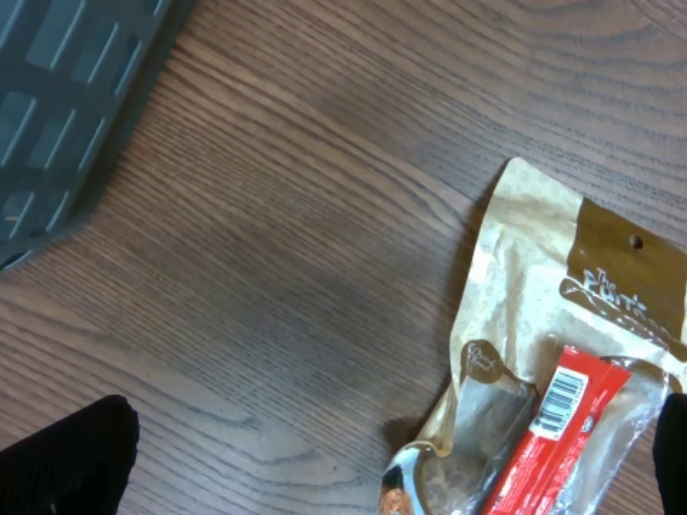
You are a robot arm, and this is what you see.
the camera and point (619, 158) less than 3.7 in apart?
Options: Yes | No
No
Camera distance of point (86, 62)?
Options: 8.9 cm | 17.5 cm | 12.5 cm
17.5 cm
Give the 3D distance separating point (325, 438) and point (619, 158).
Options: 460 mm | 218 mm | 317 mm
218 mm
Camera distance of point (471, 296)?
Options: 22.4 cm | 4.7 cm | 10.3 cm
22.4 cm
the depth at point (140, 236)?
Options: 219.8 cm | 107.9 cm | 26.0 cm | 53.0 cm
26.0 cm
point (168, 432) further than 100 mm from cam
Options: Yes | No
Yes
